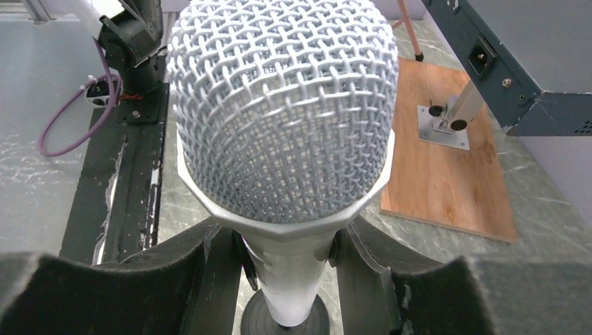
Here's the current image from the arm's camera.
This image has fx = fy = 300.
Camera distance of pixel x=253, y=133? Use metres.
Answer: Around 0.060 m.
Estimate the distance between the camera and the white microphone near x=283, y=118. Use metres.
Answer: Around 0.059 m.
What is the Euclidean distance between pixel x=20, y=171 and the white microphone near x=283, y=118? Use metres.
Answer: Around 0.601 m.
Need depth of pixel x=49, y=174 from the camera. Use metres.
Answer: Around 0.471 m.
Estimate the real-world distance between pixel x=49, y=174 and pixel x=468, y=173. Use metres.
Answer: Around 0.703 m.
